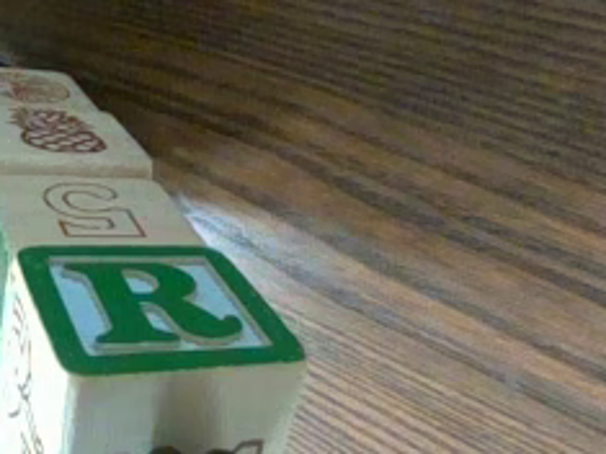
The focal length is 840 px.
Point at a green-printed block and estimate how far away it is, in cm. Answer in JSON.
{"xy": [150, 310], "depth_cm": 10.1}
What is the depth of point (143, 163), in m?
0.140
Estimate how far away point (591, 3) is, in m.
0.125
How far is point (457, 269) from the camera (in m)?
0.145
